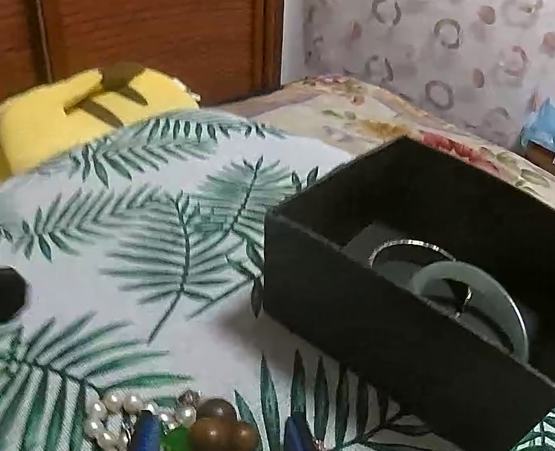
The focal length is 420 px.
closer one? the point at <227, 44> / the black open box at <423, 304> the black open box at <423, 304>
Let me know the depth of the point at <209, 64>. 45.0 in
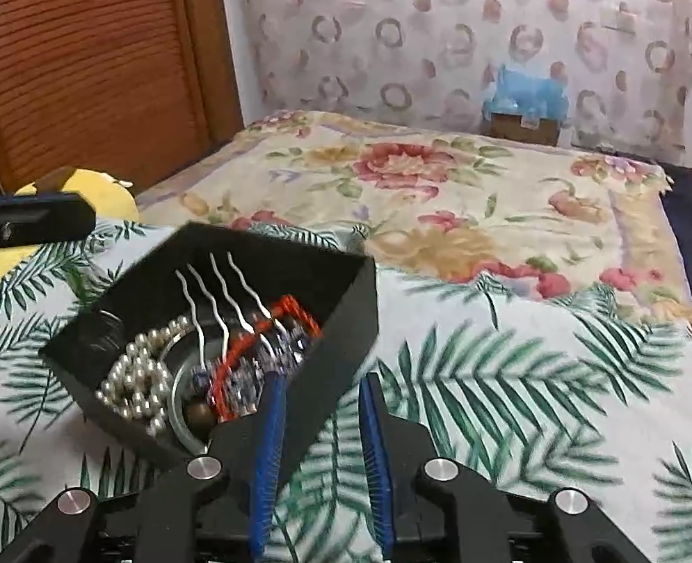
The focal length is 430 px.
closer one? the point at <314, 29> / the point at <84, 353> the point at <84, 353>
Let me know the depth of the point at <204, 366>. 7.5 in
